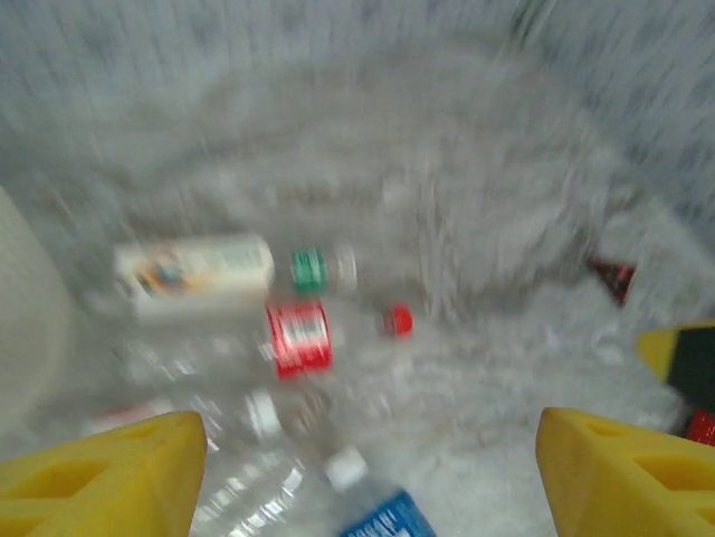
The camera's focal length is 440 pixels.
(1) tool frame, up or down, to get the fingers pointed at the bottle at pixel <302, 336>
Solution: down
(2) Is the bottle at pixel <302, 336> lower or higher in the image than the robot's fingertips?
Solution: higher
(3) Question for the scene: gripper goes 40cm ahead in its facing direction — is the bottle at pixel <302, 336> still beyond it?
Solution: no
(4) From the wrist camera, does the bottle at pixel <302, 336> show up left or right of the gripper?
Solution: left
